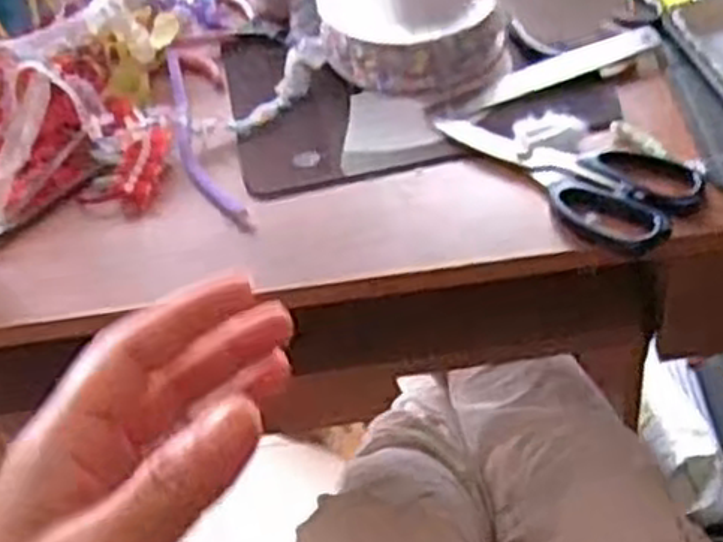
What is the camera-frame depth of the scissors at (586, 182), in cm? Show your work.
Edge pixels: (437, 131), (707, 184)
Physical size across the view ≈ 16.7 cm
Size in the image = √((707 - 437)² + (184 - 131)²) = 275 px
Focal length ≈ 1020 px
Depth = focal length × physical size / size in the image = 1020 × 16.7 / 275 = 61.9 cm
